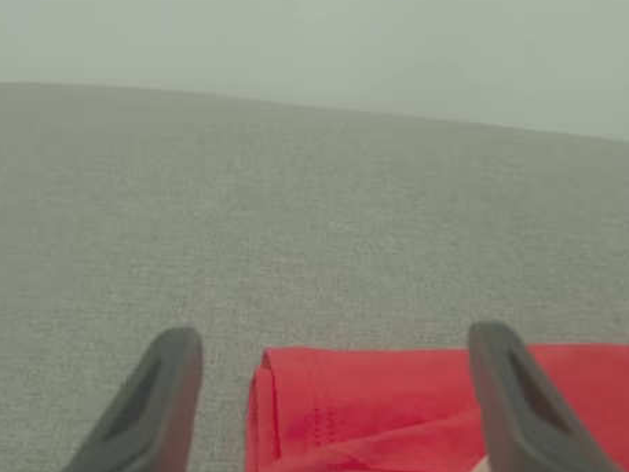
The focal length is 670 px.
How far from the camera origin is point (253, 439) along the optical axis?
0.743ft

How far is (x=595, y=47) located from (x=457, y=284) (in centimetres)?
42.6

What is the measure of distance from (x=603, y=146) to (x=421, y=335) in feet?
0.864

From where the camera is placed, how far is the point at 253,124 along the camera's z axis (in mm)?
446

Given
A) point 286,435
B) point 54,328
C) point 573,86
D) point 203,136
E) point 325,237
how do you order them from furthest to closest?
point 573,86
point 203,136
point 325,237
point 54,328
point 286,435

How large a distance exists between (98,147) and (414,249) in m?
0.196

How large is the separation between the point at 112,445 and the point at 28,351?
20.5 centimetres

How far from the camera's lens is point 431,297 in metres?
0.305

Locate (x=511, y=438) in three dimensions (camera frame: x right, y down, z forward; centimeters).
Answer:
(2.4, 2.4, 7.8)

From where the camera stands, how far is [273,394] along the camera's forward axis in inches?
8.97

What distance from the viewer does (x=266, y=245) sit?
0.328 metres

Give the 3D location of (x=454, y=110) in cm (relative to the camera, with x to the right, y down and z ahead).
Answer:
(14.2, -12.5, 68.0)

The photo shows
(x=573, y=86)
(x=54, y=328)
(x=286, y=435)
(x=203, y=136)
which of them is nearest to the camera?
(x=286, y=435)

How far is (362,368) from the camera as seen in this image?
239mm

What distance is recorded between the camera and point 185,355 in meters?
0.092

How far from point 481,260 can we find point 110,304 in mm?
175

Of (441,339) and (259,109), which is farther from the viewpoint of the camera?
(259,109)

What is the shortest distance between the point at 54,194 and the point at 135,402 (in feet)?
0.965

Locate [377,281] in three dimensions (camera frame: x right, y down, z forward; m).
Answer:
(0.030, 0.021, 0.311)

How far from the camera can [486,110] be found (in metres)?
0.677

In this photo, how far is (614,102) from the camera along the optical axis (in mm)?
661

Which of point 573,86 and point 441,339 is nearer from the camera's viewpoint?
point 441,339

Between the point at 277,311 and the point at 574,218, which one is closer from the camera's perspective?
the point at 277,311
